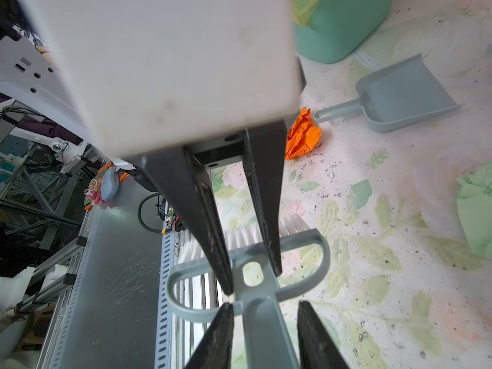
As the camera sees it, on which side, right or left, is the white bristles at 240,236 free to be touched without a sideways swipe also catching the grey-blue dustpan at 403,93?
(a) left
(b) right
Answer: a
With the camera turning leftward, would whatever is at the centre of the current view leave the shot earlier or later than the grey-blue dustpan at 403,93?
(a) earlier
(b) later
Answer: b
To focus on the white bristles at 240,236 instead of the grey-blue dustpan at 403,93, should a photographer set the lens nearer or farther?
(a) farther
(b) nearer
Answer: b
If this were one lens of a stereo pair, which would show the smaller disparity between left and right images: the white bristles at 240,236 or the grey-blue dustpan at 403,93?
(a) the white bristles
(b) the grey-blue dustpan
Answer: b
